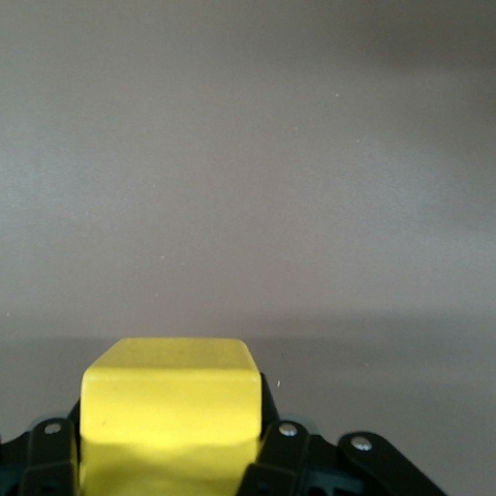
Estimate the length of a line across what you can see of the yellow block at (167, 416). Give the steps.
Actual size ≈ 5.0 cm
Edges: (81, 416), (260, 416)
Size in the image = 260 − 81 = 179 px
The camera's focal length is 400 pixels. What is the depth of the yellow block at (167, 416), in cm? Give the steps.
Depth = focal length × actual size / size in the image = 400 × 5.0 / 179 = 11.2 cm
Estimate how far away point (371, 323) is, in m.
0.245
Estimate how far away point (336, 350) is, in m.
0.245
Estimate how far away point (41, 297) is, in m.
0.244
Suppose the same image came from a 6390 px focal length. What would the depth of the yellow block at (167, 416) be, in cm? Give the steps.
Depth = focal length × actual size / size in the image = 6390 × 5.0 / 179 = 178.5 cm
